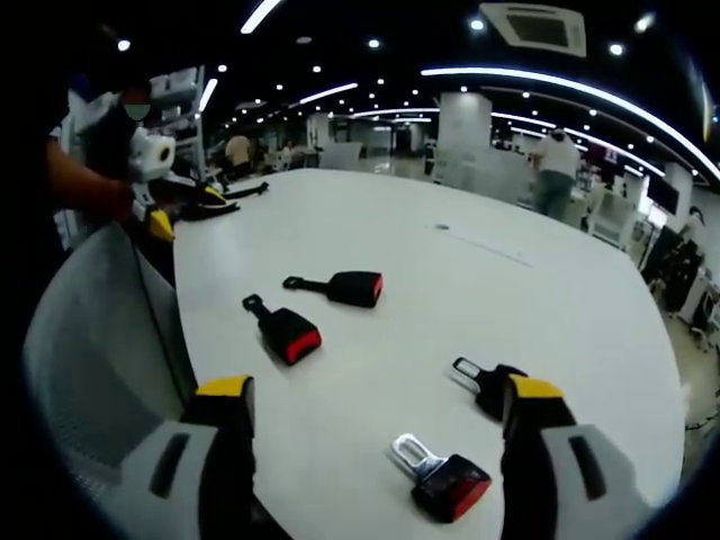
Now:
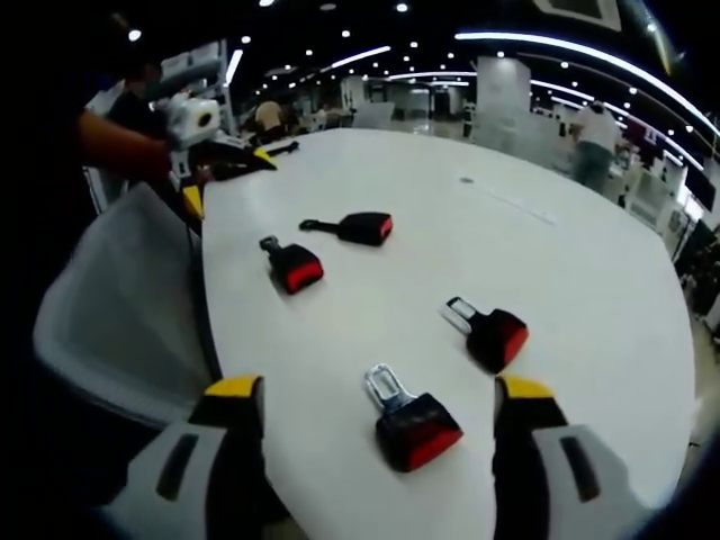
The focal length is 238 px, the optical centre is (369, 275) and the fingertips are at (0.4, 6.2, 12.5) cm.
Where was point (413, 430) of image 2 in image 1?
[452, 490]
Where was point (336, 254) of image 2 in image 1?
[329, 318]
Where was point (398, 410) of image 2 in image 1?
[433, 474]
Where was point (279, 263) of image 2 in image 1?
[272, 332]
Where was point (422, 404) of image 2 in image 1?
[453, 465]
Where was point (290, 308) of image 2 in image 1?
[292, 381]
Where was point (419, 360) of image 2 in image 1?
[435, 423]
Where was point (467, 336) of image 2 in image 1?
[476, 395]
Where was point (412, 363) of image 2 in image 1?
[430, 427]
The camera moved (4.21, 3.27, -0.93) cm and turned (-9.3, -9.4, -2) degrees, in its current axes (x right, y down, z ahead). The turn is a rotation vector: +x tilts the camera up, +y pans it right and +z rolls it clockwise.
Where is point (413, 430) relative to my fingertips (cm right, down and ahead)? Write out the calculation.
Same point in image 1: (452, 490)
Lens distortion: too large to triangulate
Estimated depth ~ 12.5 cm
Right of the camera ~ 2.8 cm
Down from the camera ~ 9.8 cm
Offset = (right, down, depth) - fingertips = (2.8, 9.8, 12.5) - (0.4, 6.2, 12.5) = (2.4, 3.6, 0.0) cm
Between the fingers? no
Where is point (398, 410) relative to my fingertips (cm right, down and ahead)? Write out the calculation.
Same point in image 1: (433, 474)
Lens distortion: too large to triangulate
Estimated depth ~ 14.0 cm
Right of the camera ~ 2.0 cm
Down from the camera ~ 9.0 cm
Offset = (right, down, depth) - fingertips = (2.0, 9.0, 14.0) - (0.4, 6.2, 12.5) = (1.6, 2.8, 1.5) cm
Between the fingers? no
